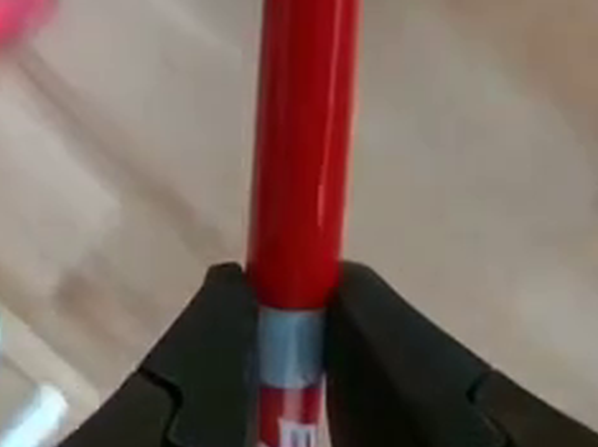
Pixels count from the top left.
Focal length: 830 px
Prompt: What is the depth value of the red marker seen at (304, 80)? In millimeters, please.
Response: The red marker seen at (304, 80) sits about 88 millimeters away.

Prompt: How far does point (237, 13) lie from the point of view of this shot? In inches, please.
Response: It's roughly 8.1 inches from the lens.

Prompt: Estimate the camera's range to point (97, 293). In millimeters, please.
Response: That's 217 millimeters.

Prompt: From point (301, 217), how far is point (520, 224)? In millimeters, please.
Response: Roughly 129 millimeters in a straight line.

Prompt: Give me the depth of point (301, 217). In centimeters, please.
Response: Close to 9.2 centimeters.

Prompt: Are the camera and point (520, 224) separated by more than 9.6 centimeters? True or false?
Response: True.

